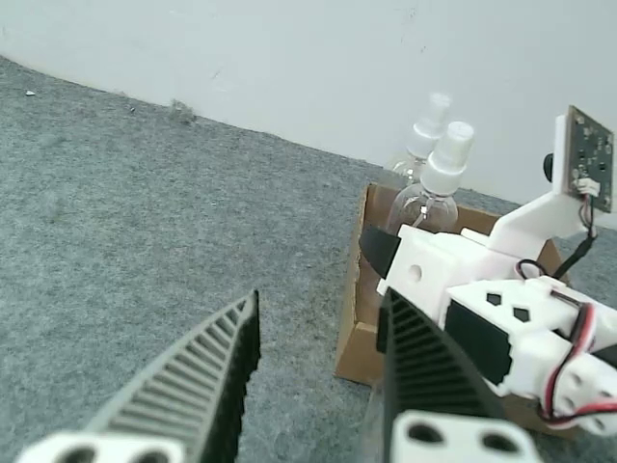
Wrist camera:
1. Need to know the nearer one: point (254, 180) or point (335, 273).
point (335, 273)
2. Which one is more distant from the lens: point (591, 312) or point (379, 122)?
point (379, 122)
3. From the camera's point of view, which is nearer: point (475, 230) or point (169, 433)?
point (169, 433)
